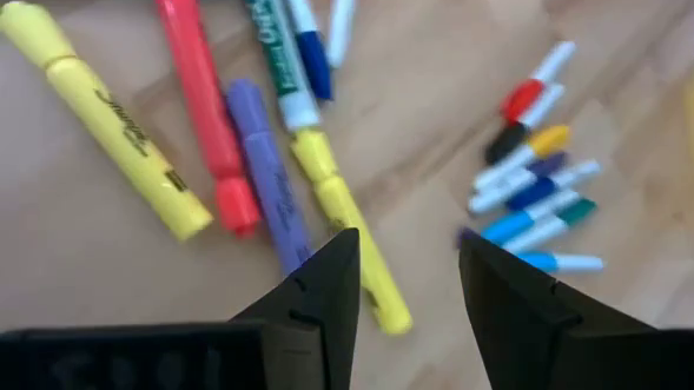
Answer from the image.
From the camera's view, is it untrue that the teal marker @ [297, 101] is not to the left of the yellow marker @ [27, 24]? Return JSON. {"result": "no"}
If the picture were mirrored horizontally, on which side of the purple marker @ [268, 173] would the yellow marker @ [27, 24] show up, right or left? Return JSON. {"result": "right"}
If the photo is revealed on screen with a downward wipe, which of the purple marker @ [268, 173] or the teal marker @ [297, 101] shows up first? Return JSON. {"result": "the teal marker"}
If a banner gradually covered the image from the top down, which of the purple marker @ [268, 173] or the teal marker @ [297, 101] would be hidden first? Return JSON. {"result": "the teal marker"}
